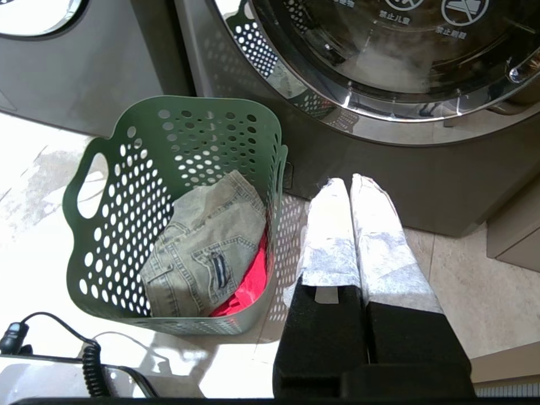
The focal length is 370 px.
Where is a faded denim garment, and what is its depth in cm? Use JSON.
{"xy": [193, 270], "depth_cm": 64.1}
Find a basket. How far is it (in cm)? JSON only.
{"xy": [185, 138], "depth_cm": 71.1}
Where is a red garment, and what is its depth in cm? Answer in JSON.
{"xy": [253, 284], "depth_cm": 68.8}
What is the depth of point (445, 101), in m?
0.55
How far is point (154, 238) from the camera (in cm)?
73.2
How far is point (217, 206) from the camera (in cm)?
71.7
